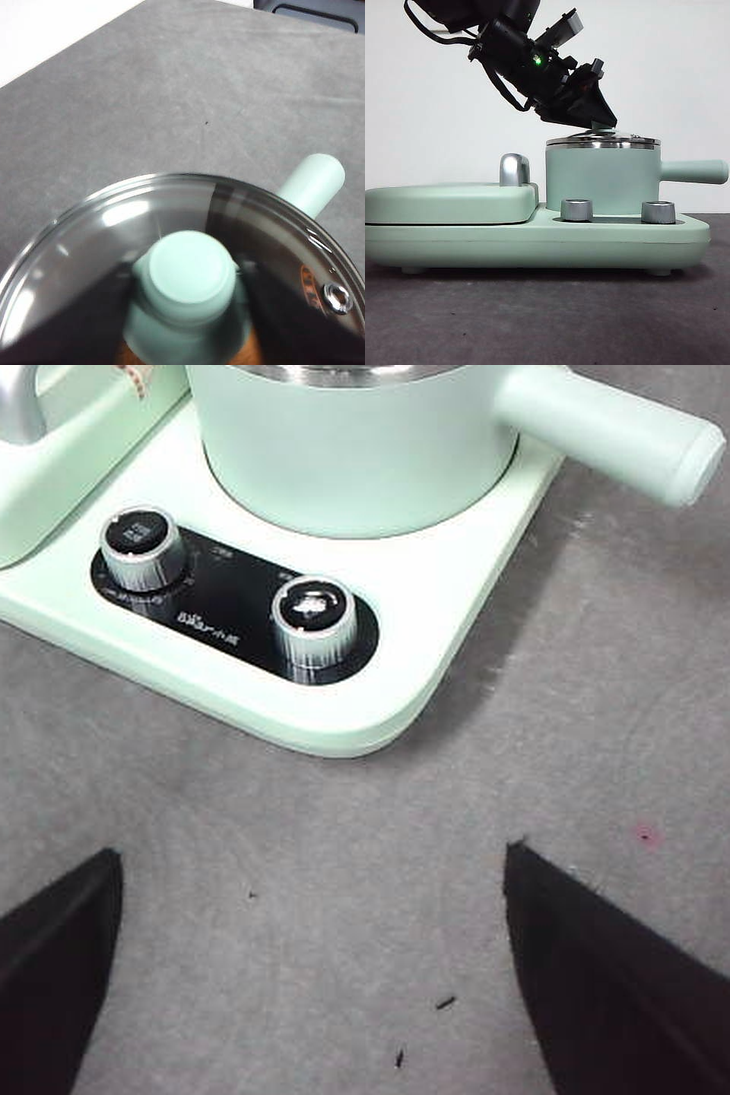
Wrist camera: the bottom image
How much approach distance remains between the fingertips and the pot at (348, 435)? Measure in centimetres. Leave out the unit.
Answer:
22.1
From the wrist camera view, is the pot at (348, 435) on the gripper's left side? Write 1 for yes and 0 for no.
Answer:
0
